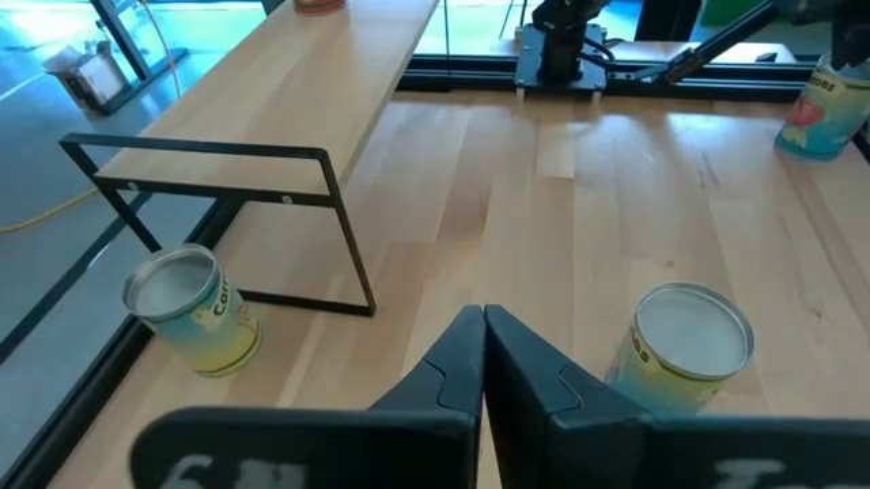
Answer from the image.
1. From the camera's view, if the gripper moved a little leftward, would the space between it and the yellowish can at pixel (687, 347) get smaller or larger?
Larger
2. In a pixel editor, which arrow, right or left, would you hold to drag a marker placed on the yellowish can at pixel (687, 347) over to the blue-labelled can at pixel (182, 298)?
Left
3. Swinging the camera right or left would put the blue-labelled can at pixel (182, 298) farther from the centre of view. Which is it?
Right
